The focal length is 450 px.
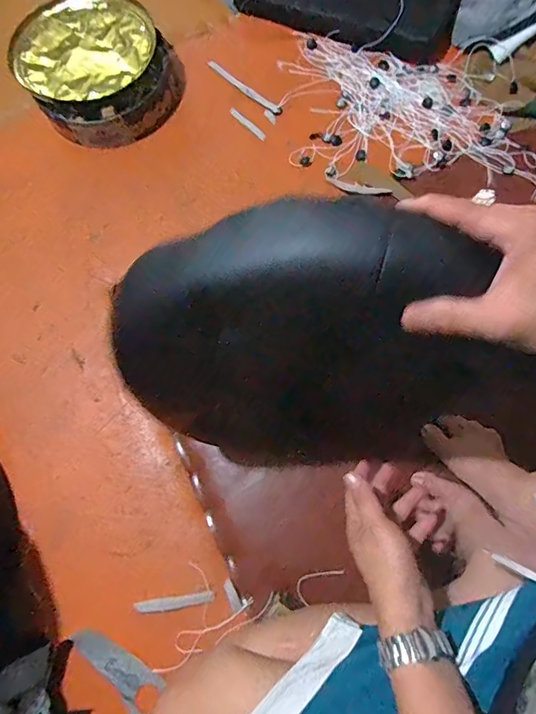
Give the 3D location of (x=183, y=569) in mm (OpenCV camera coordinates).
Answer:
(-117, 297, 645)

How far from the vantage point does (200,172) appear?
81.1 centimetres

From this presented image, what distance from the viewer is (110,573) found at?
25.34 inches

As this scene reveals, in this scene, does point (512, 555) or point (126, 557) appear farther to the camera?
point (126, 557)

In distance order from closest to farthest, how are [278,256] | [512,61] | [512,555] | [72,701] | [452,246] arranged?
[452,246] → [278,256] → [512,555] → [72,701] → [512,61]

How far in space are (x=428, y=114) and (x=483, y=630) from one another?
2.640ft

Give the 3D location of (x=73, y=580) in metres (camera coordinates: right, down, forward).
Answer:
(-0.264, 0.305, 0.640)

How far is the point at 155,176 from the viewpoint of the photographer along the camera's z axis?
81.7cm

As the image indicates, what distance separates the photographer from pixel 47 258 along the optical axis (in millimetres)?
780

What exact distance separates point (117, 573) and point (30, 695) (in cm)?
15.5

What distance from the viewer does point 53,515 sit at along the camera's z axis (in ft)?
2.177

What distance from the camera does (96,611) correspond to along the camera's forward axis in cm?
62.9

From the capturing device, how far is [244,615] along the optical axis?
626mm

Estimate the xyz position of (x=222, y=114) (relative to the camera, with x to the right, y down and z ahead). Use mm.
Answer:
(-85, -457, 828)

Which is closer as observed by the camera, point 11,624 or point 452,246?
point 452,246

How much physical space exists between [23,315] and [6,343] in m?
0.051

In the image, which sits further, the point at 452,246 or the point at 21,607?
the point at 21,607

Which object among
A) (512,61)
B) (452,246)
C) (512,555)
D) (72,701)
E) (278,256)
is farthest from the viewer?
(512,61)

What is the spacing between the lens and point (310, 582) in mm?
634

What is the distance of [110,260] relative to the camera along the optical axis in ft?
2.514

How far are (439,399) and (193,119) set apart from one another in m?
0.673

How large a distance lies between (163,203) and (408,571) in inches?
27.13

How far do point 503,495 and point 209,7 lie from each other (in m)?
1.035
